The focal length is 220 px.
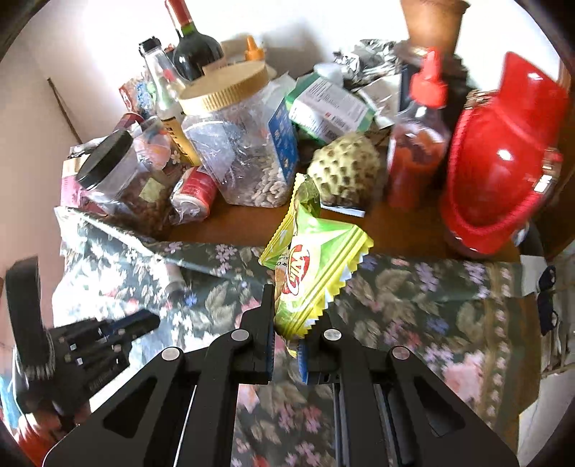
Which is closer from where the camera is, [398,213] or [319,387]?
[319,387]

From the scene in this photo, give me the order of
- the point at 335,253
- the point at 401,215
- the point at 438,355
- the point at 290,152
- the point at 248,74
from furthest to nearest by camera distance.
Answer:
the point at 290,152 > the point at 401,215 > the point at 248,74 > the point at 438,355 > the point at 335,253

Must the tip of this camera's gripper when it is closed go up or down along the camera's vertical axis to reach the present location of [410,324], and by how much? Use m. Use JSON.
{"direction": "down", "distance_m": 0.046}

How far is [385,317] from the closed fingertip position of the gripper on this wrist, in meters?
0.12

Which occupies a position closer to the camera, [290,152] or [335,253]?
[335,253]

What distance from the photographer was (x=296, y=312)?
0.08 meters

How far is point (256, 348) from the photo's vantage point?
7.4cm

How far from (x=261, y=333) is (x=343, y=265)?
0.04 m

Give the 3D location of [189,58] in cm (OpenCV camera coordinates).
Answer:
(-12.9, -25.3, 21.4)

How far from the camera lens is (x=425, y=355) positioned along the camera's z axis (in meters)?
0.15

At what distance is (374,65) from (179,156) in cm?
39.2

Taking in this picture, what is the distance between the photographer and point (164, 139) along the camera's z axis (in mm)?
264

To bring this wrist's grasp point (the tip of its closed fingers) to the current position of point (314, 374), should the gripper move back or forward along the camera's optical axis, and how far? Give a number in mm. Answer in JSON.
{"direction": "back", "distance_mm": 64}

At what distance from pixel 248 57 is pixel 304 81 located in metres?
0.11

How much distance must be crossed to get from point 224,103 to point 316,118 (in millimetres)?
140

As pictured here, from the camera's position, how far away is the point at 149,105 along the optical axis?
1.345ft

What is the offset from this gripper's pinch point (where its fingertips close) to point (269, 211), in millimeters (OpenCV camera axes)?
(-16, -69, 140)

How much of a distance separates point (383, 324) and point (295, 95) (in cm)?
29.3

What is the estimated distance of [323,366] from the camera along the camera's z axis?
6.8 cm

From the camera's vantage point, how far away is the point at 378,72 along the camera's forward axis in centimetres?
30.7

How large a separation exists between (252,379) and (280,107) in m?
0.25

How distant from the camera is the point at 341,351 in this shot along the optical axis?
69 mm

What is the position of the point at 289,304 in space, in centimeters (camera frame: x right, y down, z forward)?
(0.3, 2.7, 8.4)

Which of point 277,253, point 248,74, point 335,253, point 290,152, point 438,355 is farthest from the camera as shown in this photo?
point 290,152

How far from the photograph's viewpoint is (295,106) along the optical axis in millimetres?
261

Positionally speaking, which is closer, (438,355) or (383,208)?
(438,355)

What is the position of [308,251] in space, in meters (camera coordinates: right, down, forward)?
(0.010, 0.005, 0.084)
